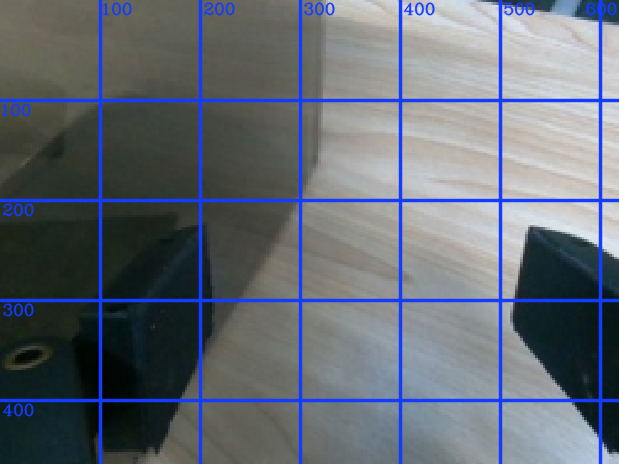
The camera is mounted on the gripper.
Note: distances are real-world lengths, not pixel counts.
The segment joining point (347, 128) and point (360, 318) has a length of 9 cm.
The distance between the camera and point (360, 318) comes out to 15 cm.
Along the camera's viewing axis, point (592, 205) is 17 cm out.
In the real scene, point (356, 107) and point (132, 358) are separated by 17 cm, point to point.
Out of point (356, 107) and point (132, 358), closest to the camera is point (132, 358).
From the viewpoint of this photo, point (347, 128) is 20 cm away.
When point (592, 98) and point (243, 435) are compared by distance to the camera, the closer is point (243, 435).
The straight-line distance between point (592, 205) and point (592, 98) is 6 cm.
